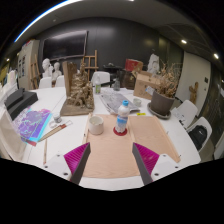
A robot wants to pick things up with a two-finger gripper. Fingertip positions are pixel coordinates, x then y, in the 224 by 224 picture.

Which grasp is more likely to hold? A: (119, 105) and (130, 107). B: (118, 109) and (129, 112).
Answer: A

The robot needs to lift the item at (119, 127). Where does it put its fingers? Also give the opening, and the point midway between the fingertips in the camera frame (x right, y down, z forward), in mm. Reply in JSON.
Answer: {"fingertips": [[119, 105], [129, 107]], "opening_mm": 54, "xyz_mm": [61, -24, 437]}

